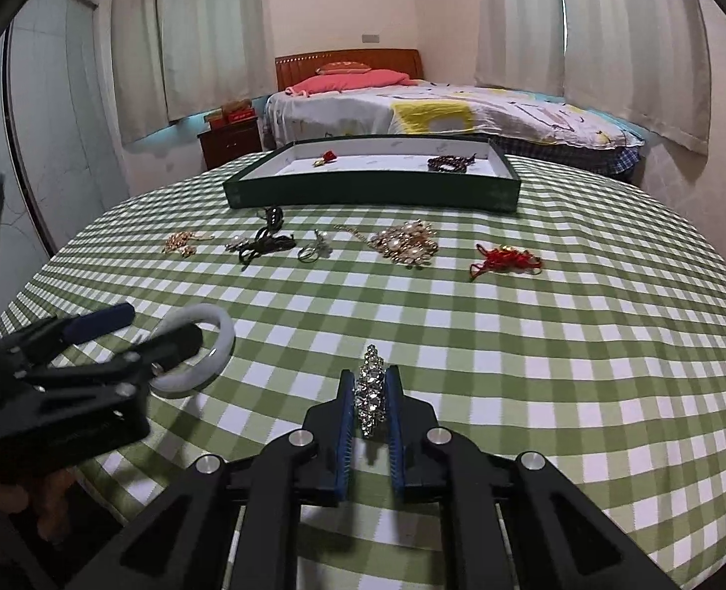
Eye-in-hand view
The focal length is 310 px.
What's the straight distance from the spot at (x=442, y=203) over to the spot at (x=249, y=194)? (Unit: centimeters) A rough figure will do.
22 centimeters
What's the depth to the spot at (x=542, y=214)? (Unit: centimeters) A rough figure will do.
27 centimeters
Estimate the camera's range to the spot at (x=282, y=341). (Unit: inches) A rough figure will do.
7 inches
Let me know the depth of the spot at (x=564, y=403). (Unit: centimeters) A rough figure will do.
12 centimeters
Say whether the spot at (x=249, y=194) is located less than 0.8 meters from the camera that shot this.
Yes
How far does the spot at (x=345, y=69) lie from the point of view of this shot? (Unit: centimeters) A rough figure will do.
188 centimeters
